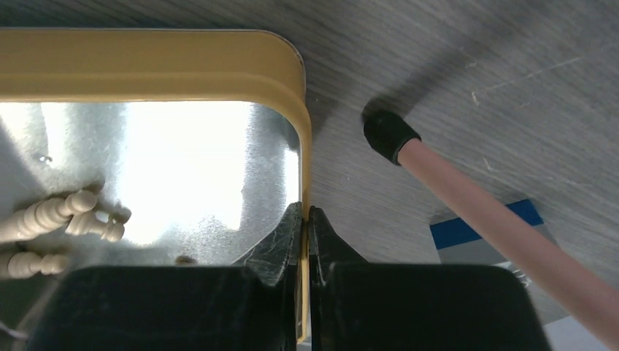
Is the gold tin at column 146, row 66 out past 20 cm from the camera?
No
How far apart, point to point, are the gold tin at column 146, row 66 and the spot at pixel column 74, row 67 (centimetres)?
2.3 cm
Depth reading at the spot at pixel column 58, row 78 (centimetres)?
9.9 cm
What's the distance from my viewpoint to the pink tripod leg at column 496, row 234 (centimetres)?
10.6 cm
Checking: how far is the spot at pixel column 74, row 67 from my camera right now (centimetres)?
10.3 cm
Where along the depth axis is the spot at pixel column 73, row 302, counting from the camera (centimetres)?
3.2 cm
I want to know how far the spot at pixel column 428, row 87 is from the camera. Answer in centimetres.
14.9 cm
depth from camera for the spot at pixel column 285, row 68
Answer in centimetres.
11.8 cm
